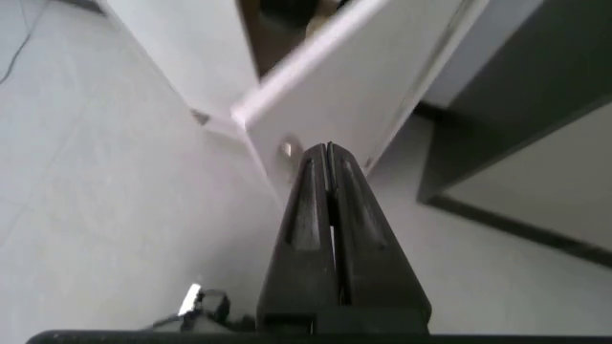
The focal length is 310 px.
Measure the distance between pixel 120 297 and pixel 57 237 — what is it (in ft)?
1.000

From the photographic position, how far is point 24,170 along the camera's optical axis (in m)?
1.043

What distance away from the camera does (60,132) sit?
1073mm

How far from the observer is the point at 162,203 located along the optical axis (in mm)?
992

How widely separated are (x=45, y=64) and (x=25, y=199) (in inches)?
20.36

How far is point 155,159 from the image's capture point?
102.0 centimetres

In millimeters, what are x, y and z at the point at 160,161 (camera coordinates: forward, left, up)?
(1016, 471, 24)

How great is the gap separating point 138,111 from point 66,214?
1.363 feet

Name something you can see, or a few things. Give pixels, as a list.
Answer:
- handle [286,149]

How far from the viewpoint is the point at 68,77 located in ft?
3.746

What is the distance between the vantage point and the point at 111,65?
3.745 feet

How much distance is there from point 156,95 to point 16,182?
549mm

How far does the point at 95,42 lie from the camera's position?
3.807 feet

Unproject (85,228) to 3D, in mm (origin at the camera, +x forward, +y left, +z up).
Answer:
(1010, 716, -196)

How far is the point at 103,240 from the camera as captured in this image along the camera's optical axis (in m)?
1.003
